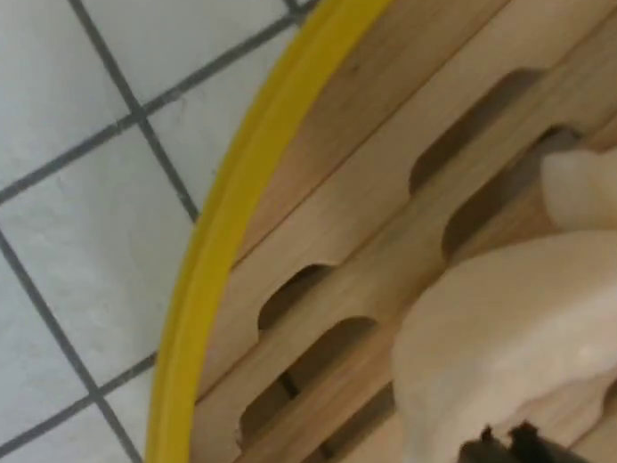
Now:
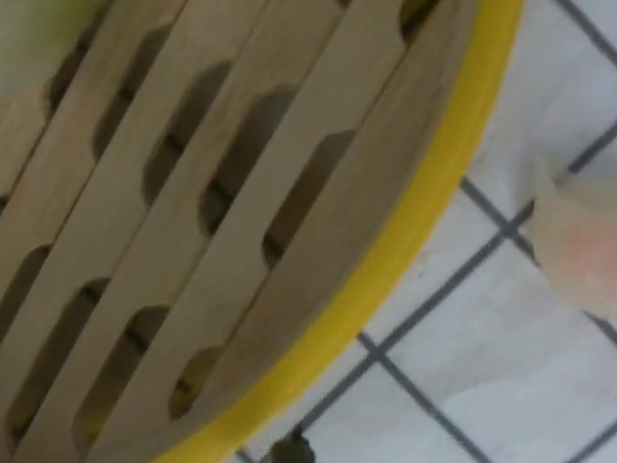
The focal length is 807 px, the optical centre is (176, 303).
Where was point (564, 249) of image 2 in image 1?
out of view
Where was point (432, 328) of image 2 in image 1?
out of view
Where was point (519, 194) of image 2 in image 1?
out of view
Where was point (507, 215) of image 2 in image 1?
out of view
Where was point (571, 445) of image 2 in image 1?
out of view
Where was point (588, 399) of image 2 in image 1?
out of view
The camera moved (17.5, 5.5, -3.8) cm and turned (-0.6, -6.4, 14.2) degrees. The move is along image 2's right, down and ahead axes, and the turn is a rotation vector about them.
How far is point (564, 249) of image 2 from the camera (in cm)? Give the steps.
In image 1: out of view, so can't triangulate
Depth ~ 18.8 cm
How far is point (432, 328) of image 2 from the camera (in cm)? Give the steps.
In image 1: out of view, so can't triangulate
Depth ~ 19.7 cm
